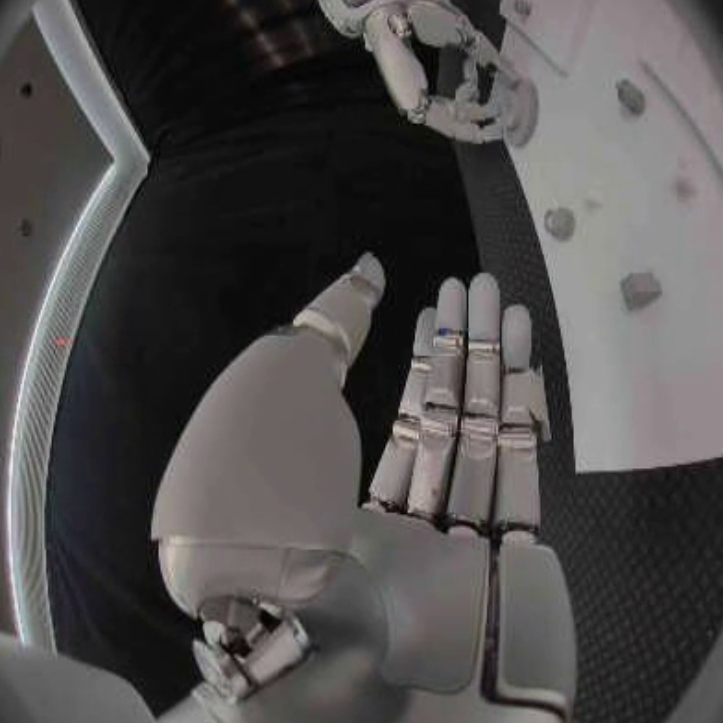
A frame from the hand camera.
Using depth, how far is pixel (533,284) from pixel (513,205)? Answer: Around 0.090 m.
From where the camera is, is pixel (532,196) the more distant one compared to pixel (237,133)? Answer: No.
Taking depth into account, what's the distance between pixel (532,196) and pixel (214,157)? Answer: Around 1.468 m.
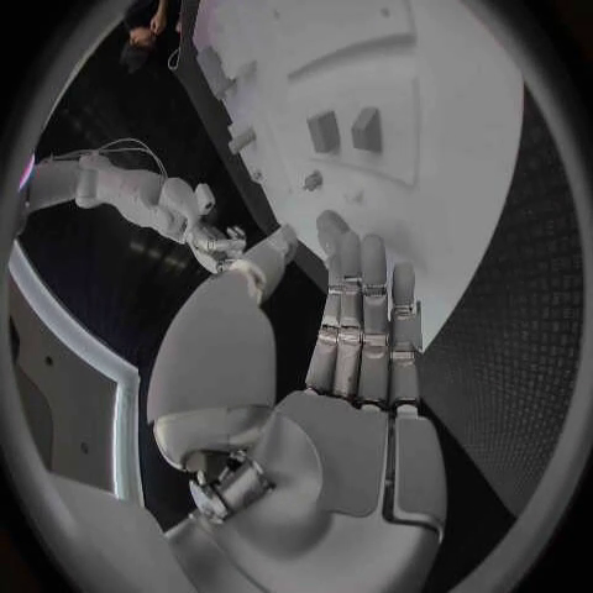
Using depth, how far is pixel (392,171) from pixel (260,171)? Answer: Around 0.239 m.
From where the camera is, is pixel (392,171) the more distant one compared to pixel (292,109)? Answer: No.
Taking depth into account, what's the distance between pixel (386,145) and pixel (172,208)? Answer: Around 0.374 m.
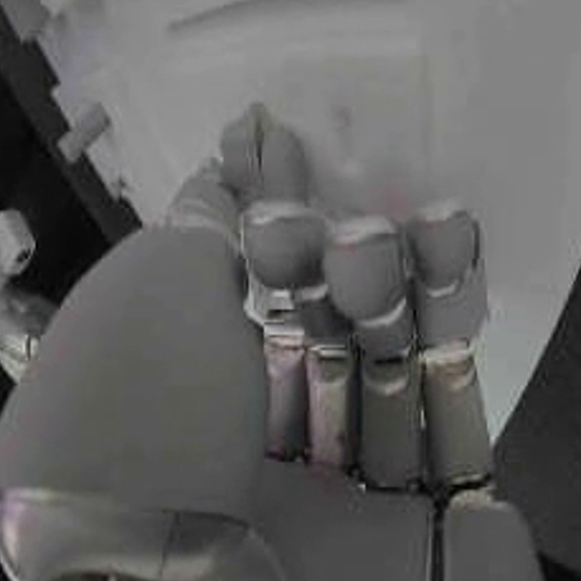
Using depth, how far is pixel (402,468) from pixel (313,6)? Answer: Around 0.107 m.
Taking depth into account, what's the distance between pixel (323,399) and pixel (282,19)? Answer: Around 0.095 m.
